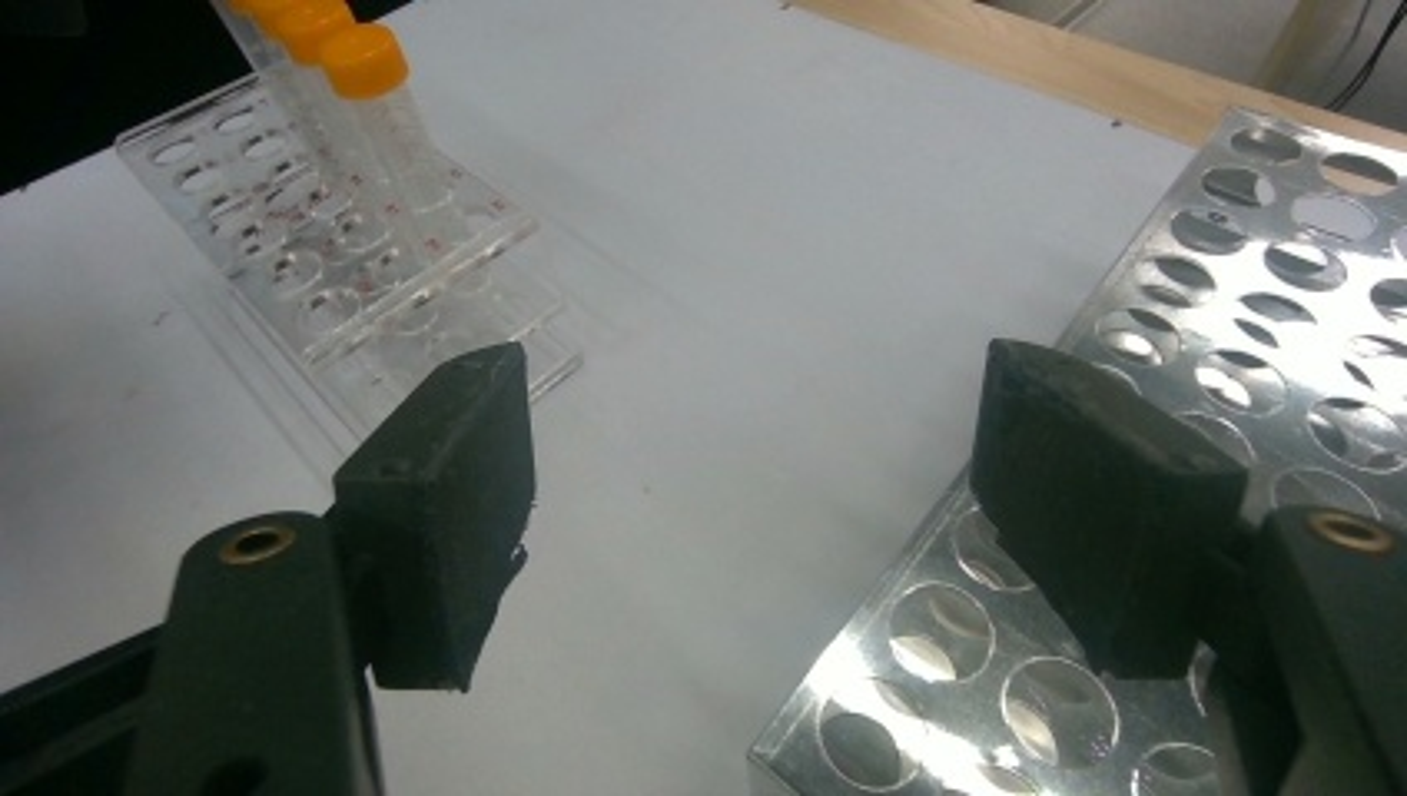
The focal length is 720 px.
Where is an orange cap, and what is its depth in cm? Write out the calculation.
Pixel: (363, 58)
Edges: (329, 79), (397, 45)
Size in pixels = √((397 − 329)² + (79 − 45)²) = 76 px
Physical size ≈ 2.0 cm
Depth = focal length × physical size / size in pixels = 720 × 2.0 / 76 = 18.9 cm
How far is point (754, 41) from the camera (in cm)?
40.5
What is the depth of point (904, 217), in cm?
31.2
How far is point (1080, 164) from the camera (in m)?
0.325
